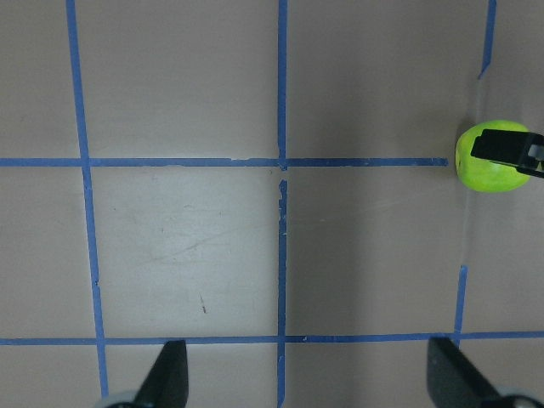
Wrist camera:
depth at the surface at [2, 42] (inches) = 17.7
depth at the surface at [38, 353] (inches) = 20.8
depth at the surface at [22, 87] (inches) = 18.2
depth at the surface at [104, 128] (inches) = 18.6
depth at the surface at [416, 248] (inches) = 20.2
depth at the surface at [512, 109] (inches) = 19.0
